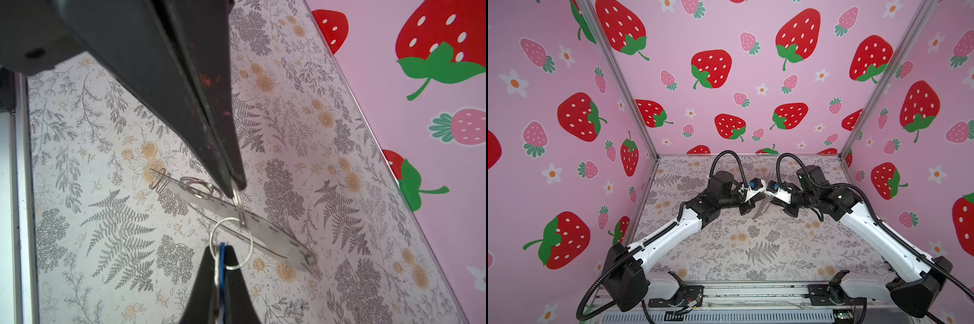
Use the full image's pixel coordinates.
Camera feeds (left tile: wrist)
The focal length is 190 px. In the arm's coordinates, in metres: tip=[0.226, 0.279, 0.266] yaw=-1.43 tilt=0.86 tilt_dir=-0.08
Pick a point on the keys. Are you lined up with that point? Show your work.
Keys: pixel (222, 262)
Where the gripper would land if lowered straight down: (181, 236)
Error right in the picture ≈ -0.002 m
Error up in the picture ≈ 0.000 m
Picture right, in the arm's axes = (cos(yaw), sin(yaw)) = (cos(-1.43), sin(-1.43)) = (0.140, -0.990)
Picture up, in the arm's axes = (-sin(yaw), cos(yaw)) = (0.990, 0.140)
Move = error right × picture right + error up × picture up = -0.002 × (0.140, -0.990) + 0.000 × (0.990, 0.140) = (0.000, 0.002) m
Target = tip + move = (0.226, 0.279) + (0.000, 0.002) = (0.226, 0.281) m
Distance to move = √(0.000² + 0.002²) = 0.002 m
Lined up (within 0.02 m)? 0.002 < 0.02, so yes
